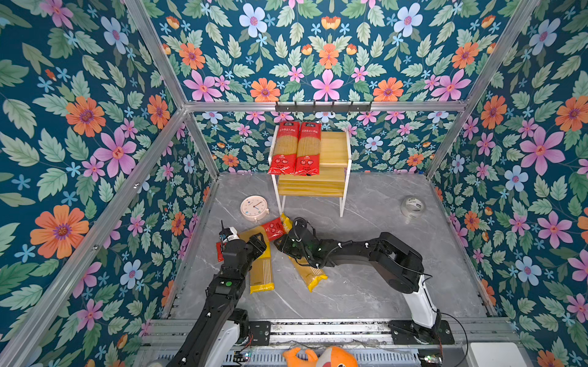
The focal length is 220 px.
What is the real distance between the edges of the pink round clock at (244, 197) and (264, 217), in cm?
15.0
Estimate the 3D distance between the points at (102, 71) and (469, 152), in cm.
130.8
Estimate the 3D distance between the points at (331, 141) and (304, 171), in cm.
20.1
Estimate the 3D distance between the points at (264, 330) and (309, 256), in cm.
30.5
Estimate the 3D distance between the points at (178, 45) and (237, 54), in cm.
20.4
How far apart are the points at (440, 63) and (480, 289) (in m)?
0.895
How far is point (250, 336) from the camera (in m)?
0.744
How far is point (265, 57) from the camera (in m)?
0.809
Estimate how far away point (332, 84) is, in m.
0.889
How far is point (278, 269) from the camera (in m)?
0.910
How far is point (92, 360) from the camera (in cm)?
58.7
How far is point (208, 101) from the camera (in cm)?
94.4
